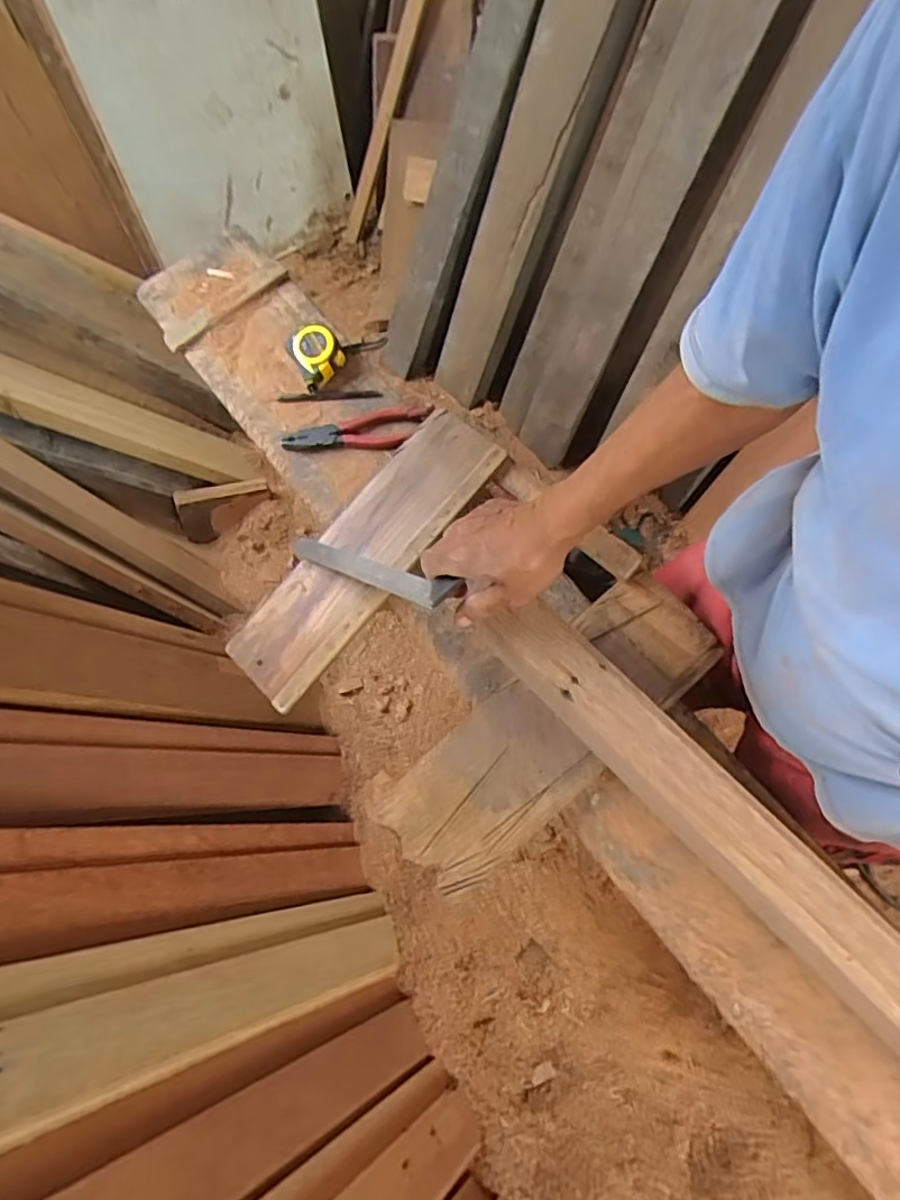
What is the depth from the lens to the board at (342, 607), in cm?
76.0
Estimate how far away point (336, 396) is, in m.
0.832
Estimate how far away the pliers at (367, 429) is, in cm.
80.6
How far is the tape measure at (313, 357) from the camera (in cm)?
83.1
